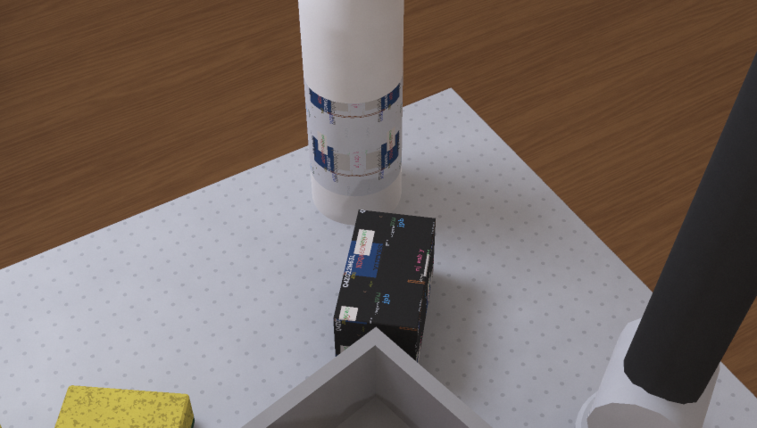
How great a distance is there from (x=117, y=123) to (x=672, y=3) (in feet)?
3.939

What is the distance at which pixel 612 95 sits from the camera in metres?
2.148

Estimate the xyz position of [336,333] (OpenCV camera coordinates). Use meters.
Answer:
(-0.034, 0.098, 0.892)

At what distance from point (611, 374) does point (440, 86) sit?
1425 mm

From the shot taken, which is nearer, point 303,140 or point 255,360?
point 255,360

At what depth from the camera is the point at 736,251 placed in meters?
0.635

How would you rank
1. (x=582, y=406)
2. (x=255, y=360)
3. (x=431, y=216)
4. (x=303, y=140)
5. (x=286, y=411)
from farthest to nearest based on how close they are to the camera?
(x=303, y=140) → (x=431, y=216) → (x=255, y=360) → (x=582, y=406) → (x=286, y=411)

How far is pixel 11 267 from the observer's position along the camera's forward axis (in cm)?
101.2

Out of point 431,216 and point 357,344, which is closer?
point 357,344

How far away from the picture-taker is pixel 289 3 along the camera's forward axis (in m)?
2.361

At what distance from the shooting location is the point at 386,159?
997 mm

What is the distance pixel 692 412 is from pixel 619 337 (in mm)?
89

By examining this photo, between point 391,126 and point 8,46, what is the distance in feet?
5.025

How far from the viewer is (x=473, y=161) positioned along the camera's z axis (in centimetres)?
110.5

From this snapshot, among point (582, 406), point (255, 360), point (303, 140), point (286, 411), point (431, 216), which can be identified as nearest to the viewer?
point (286, 411)

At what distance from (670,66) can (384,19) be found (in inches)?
57.40

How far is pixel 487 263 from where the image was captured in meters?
1.013

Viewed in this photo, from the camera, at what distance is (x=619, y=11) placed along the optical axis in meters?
2.335

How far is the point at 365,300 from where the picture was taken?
35.05 inches

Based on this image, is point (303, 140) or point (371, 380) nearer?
point (371, 380)

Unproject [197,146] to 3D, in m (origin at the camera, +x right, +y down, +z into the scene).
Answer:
(-0.341, -0.127, 2.055)

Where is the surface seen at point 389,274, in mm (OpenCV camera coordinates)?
(9, 50, 909)

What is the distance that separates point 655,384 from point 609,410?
0.135 ft
